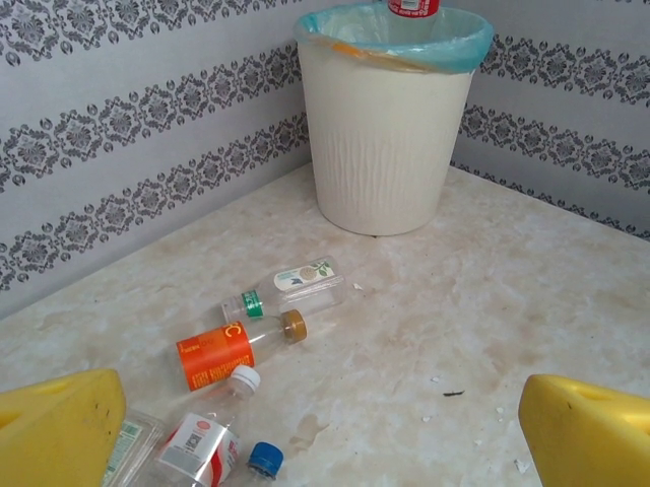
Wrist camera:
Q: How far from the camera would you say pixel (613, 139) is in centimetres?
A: 65.8 cm
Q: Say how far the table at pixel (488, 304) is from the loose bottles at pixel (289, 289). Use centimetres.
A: 27.1 cm
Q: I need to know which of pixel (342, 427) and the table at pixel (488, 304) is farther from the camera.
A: the table at pixel (488, 304)
